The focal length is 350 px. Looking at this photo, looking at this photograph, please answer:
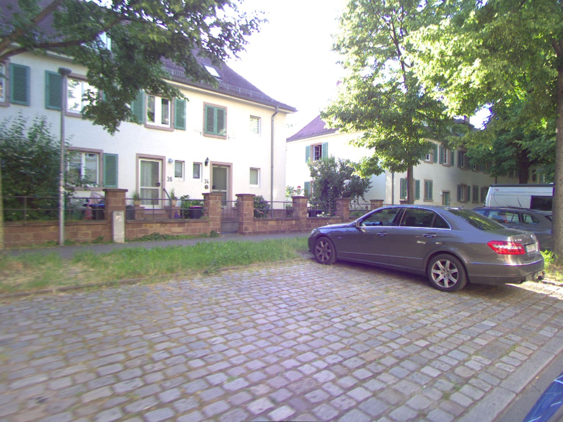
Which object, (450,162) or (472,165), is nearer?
(450,162)

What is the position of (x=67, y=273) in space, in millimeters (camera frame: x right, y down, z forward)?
(-3801, 1075, 6261)

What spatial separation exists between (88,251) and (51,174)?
12.6ft

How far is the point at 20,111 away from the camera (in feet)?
40.6

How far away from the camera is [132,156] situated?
14.8 meters

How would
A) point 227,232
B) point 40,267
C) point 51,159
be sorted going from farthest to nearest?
point 227,232
point 51,159
point 40,267

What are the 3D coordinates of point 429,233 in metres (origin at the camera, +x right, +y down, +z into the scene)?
(2.71, 0.39, 6.37)

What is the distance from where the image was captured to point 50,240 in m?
9.59

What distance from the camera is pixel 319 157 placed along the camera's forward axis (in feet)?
91.2

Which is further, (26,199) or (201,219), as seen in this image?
(201,219)

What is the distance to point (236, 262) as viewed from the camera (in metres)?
7.54

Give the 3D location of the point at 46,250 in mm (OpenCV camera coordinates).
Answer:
(-5315, 871, 7956)

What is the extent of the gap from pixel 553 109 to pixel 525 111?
914 millimetres

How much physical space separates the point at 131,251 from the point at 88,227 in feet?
9.71

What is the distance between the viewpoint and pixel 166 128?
51.3 ft

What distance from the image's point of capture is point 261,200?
1783 centimetres

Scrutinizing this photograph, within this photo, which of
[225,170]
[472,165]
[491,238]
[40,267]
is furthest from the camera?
[472,165]

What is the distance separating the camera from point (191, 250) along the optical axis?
836 centimetres

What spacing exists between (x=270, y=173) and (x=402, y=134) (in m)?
7.89

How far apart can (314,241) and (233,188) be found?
10.3m

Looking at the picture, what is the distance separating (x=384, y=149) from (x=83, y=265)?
1126 centimetres

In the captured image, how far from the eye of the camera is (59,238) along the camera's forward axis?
963 centimetres

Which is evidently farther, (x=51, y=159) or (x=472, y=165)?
(x=472, y=165)
